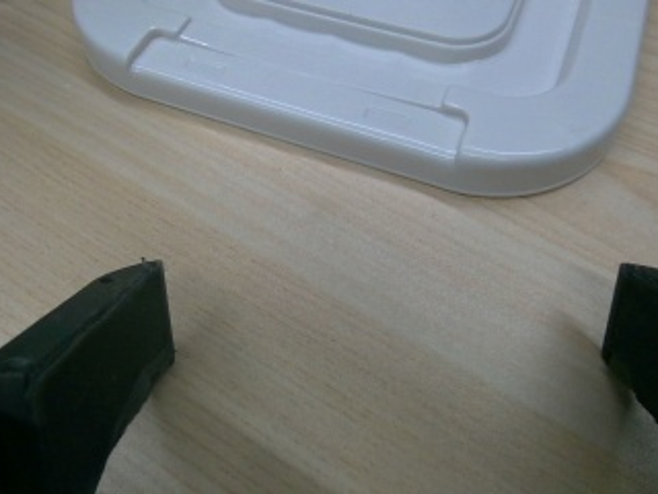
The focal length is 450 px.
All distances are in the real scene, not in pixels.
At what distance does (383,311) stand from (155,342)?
0.048 meters

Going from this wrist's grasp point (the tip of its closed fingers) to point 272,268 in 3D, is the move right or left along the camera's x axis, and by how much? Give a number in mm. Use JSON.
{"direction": "left", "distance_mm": 27}

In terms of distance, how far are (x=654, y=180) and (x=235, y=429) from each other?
0.394 feet

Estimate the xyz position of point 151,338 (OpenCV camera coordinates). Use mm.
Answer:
(-29, 15, 75)

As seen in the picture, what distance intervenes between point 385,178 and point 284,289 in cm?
4.0

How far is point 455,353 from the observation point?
95mm

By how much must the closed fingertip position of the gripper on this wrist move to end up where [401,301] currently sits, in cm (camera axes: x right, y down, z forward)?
(0.3, 0.6, -1.1)

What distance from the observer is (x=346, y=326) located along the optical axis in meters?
0.099

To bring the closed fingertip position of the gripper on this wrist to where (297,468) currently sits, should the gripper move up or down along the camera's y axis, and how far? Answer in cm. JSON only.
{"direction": "down", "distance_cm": 3.6}

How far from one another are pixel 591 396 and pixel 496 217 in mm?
45

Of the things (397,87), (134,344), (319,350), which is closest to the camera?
(134,344)

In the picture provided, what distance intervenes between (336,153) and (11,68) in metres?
0.107

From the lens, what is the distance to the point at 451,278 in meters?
0.103

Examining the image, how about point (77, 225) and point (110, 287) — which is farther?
point (77, 225)

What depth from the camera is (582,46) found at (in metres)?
0.120

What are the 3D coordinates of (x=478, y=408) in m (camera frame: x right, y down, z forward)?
(0.031, 0.033, 0.090)

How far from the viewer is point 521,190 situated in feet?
0.363

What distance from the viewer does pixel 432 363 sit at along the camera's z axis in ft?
0.311

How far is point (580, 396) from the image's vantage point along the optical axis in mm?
90

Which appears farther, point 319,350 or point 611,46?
point 611,46

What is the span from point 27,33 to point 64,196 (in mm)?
70

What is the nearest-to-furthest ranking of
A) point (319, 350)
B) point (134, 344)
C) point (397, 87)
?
point (134, 344), point (319, 350), point (397, 87)

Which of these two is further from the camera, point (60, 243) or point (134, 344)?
point (60, 243)

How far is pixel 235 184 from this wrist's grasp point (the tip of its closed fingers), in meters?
0.045

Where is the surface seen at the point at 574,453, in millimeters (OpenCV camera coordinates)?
(48, 41, 85)

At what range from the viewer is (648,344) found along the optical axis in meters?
0.072

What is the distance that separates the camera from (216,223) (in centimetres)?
11.3
